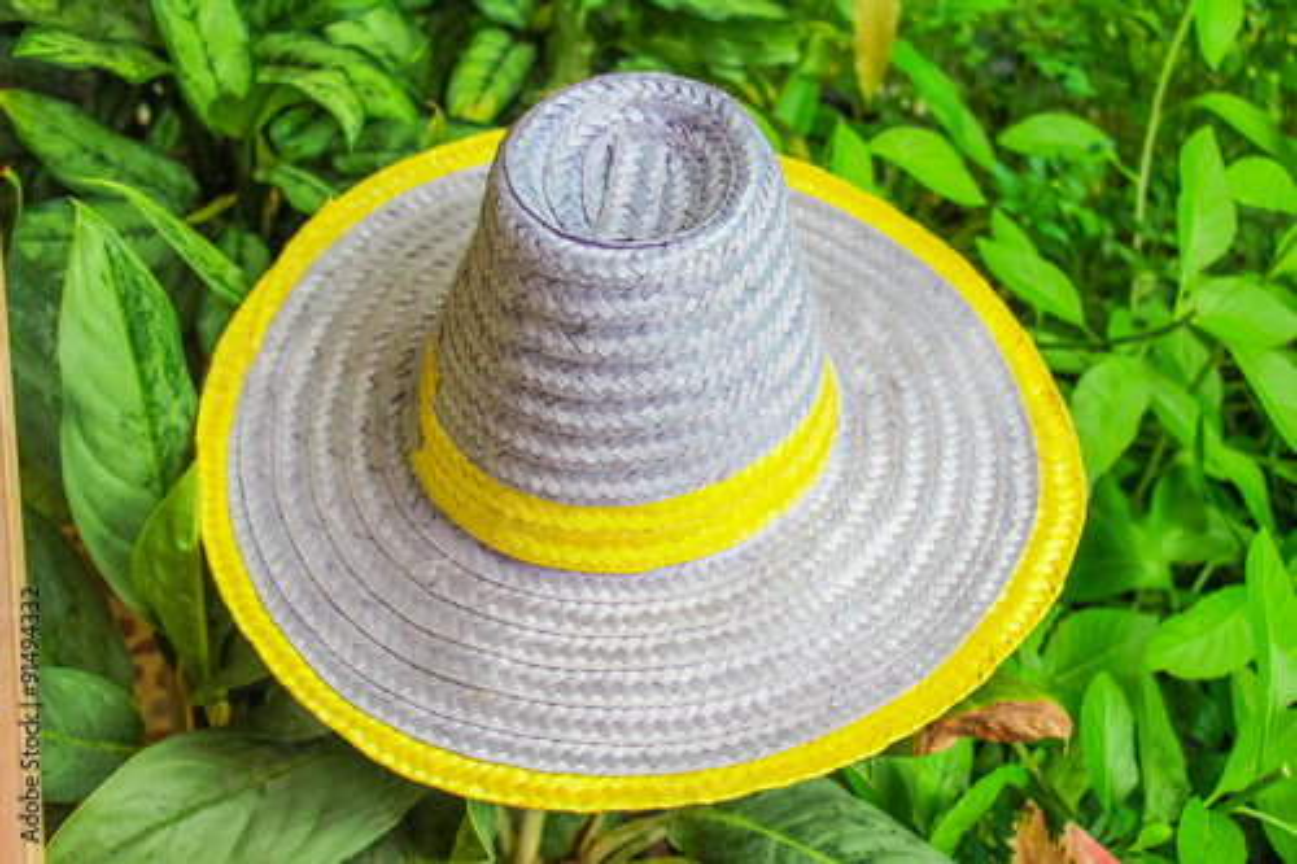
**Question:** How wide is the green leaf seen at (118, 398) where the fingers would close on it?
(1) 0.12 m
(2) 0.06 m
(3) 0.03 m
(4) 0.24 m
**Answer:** 2

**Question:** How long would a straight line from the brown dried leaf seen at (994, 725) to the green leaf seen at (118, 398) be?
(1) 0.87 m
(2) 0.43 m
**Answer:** 2

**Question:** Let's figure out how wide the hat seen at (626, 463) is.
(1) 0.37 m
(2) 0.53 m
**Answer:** 1

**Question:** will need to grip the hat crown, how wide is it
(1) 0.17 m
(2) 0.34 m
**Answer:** 1

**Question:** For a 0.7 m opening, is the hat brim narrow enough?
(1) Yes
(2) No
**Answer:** 1

